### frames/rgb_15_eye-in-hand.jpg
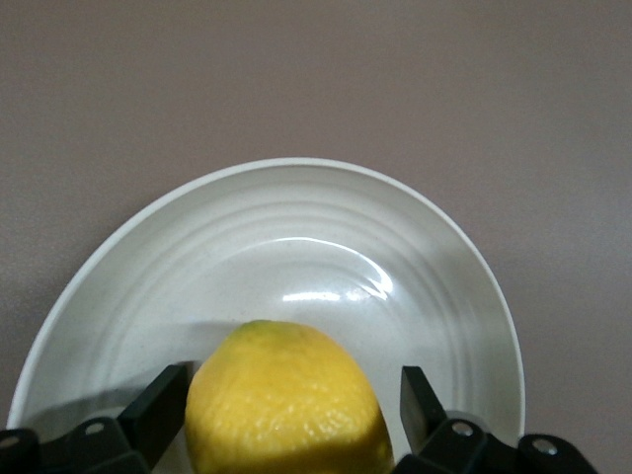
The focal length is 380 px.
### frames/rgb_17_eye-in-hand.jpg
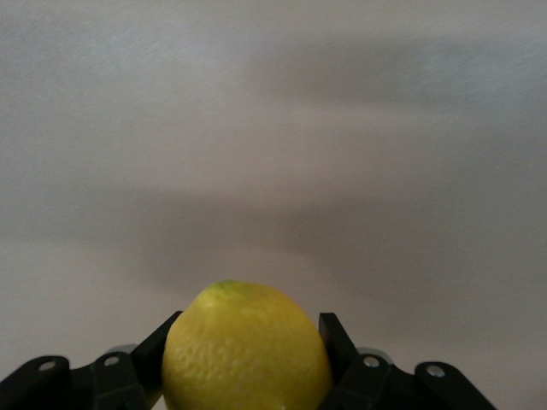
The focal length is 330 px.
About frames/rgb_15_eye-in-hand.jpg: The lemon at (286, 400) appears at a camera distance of 104mm.
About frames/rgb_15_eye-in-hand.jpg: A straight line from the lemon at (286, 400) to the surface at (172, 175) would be 103mm long.
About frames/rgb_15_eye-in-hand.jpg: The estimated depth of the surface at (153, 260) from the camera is 139mm.
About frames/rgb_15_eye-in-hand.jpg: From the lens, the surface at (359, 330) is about 174mm away.
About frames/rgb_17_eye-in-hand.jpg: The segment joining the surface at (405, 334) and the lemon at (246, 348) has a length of 219mm.
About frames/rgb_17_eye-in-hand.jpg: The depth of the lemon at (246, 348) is 105mm.
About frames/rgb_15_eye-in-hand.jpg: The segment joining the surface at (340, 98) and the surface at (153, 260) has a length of 116mm.
